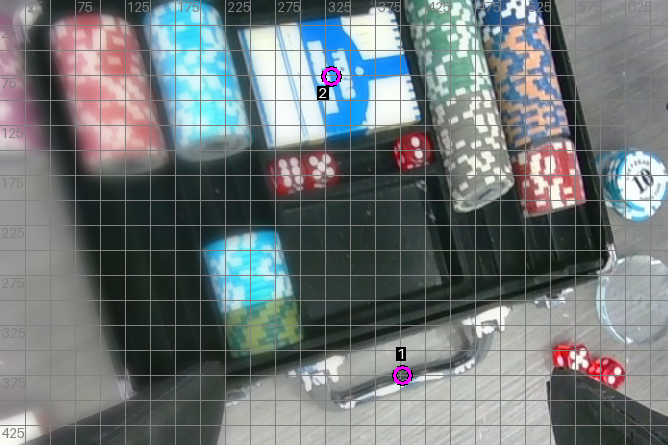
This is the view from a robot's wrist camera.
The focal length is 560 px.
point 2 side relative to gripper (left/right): left
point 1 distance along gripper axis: 107 mm
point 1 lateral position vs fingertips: right by 9 mm
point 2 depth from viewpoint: 313 mm
